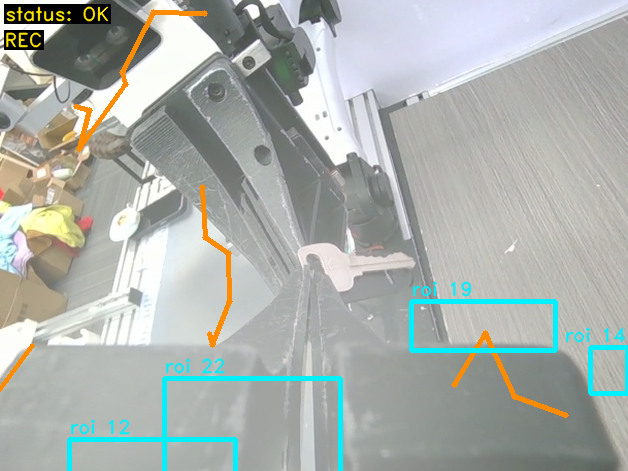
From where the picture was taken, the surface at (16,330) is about 794 mm away.
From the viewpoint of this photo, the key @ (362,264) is 193 mm away.
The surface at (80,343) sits 750 mm from the camera.
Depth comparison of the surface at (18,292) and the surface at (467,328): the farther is the surface at (18,292).
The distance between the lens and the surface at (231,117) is 170 mm.
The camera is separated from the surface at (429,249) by 533 mm.
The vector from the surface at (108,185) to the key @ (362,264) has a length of 2886 mm.
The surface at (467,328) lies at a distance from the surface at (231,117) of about 392 mm.
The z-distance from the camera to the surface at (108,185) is 2695 mm.
